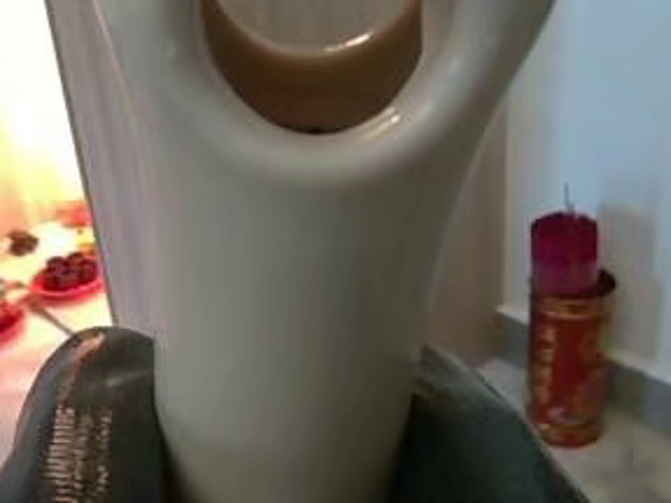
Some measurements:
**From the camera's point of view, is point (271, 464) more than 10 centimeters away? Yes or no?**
no

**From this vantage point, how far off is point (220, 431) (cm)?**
6.9

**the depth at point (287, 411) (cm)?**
6.8

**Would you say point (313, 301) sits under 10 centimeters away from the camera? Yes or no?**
yes

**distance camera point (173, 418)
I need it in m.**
0.070

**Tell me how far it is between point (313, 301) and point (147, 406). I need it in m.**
0.017

